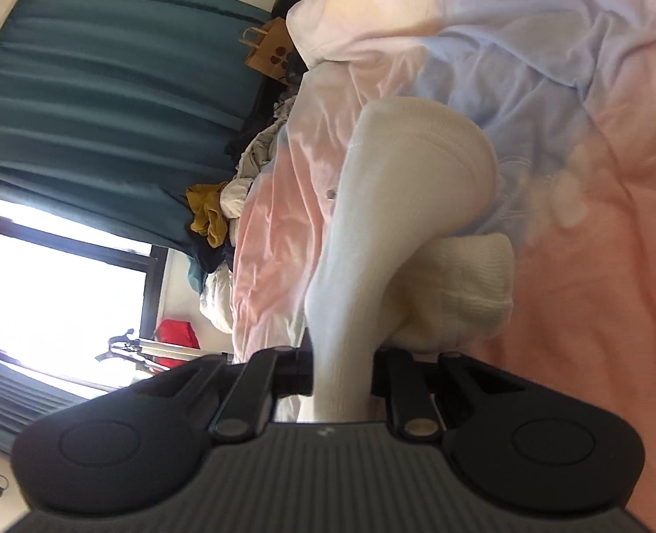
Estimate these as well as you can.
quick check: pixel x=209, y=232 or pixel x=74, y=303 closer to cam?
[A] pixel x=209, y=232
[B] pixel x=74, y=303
A
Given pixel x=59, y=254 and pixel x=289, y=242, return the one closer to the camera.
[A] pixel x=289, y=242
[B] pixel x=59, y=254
A
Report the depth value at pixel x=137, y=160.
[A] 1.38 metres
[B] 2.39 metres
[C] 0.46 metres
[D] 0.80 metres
A
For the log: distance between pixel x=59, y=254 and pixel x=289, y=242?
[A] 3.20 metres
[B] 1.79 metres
B
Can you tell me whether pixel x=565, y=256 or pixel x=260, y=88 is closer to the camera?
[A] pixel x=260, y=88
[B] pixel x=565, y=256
B
